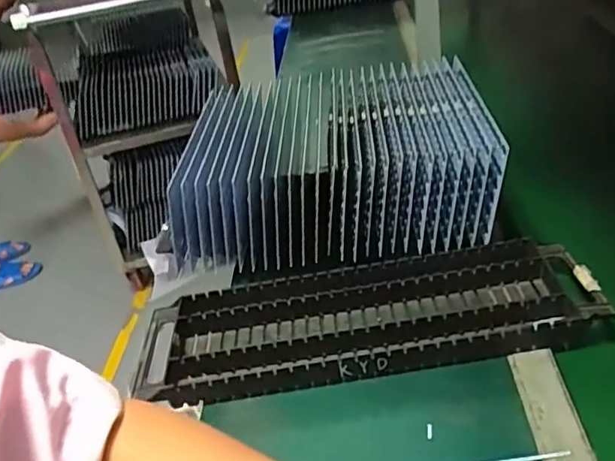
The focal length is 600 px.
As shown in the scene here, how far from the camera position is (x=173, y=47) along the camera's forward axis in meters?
2.079

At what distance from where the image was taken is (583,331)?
1.881 ft

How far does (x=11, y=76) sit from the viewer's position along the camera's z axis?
7.213 feet

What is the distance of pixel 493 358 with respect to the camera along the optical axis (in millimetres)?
572

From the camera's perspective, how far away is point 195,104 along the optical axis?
1823mm

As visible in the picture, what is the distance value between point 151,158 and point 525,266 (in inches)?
58.36

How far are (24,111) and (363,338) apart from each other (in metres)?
1.930

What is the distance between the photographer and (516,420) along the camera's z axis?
1.672 feet

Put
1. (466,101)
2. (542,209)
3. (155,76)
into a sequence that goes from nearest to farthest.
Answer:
(466,101)
(542,209)
(155,76)

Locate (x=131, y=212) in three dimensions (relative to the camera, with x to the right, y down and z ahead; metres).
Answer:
(-0.579, -0.060, 1.998)

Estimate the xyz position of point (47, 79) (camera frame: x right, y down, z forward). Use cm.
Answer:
(-79.8, -46.3, 187.9)

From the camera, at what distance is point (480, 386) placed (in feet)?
1.801

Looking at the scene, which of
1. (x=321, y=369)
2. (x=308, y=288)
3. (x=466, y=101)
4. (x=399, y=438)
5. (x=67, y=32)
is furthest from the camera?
(x=67, y=32)

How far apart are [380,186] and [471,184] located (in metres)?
0.104

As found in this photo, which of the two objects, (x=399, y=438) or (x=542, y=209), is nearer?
(x=399, y=438)

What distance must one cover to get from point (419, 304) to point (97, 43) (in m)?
2.025

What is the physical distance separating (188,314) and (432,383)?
0.917 feet

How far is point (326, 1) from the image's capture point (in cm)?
179.7

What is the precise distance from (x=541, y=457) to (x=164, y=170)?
158.2 cm

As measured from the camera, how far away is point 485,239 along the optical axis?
0.698 m

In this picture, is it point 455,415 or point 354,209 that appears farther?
point 354,209

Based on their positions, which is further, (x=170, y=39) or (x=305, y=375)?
(x=170, y=39)

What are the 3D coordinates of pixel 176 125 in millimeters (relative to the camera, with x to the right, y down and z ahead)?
(-394, -317, 1818)
